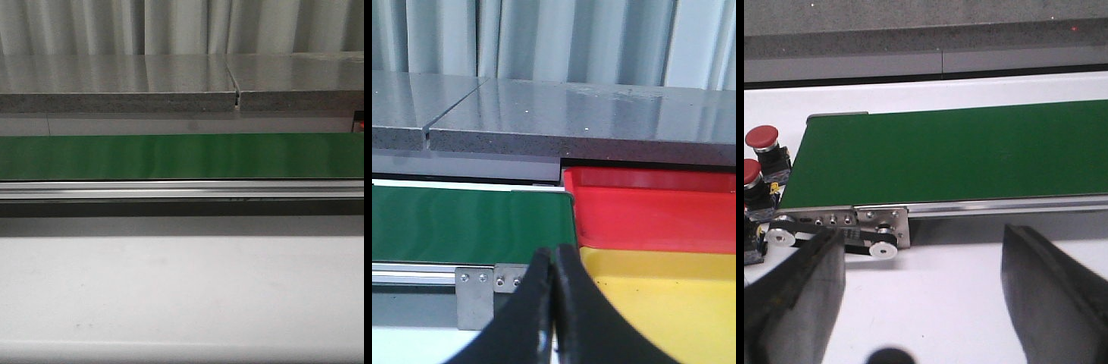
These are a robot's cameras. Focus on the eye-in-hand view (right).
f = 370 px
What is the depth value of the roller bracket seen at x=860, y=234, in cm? About 36.3 centimetres
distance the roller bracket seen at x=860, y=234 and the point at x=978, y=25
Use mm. About 380 millimetres
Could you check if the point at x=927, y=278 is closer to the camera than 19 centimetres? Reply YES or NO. NO
